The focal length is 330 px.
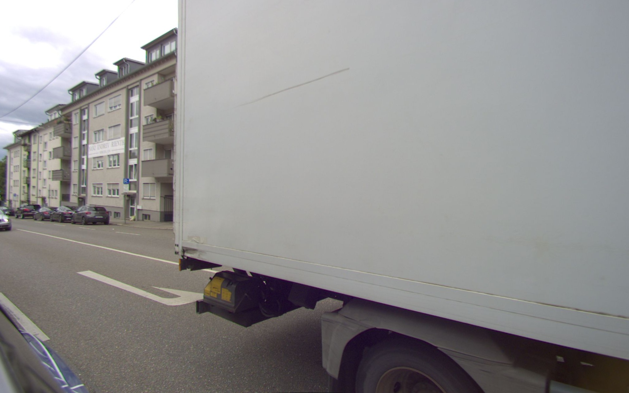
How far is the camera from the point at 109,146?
32474mm

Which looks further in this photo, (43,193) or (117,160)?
(43,193)

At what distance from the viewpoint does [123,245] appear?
38.1 feet

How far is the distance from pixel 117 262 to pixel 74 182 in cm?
3883

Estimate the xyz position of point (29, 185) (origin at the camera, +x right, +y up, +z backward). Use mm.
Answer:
(-46650, 1544, -54416)

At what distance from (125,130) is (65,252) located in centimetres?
2341

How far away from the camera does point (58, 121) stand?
4256 cm

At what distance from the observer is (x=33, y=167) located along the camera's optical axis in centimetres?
5225

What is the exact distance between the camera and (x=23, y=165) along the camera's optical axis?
56416 mm

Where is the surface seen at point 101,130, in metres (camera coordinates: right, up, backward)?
(-21.62, 6.54, -33.97)

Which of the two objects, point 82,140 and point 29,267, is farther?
point 82,140

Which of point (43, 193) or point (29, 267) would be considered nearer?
point (29, 267)

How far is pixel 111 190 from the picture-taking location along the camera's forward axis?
32102 mm

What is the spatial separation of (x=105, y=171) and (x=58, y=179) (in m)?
12.6

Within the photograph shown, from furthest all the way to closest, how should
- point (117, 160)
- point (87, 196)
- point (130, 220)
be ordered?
1. point (87, 196)
2. point (117, 160)
3. point (130, 220)

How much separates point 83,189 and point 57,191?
8.86 metres

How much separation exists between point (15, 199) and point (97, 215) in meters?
40.7

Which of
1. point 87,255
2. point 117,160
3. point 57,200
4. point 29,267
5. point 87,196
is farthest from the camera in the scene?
point 57,200

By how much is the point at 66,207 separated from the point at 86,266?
42.2 m

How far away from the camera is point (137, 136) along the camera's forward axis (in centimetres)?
3056

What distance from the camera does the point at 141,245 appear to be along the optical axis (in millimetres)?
11948

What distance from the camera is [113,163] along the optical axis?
106ft

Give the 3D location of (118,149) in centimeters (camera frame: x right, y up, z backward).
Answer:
(-1814, 422, -3103)
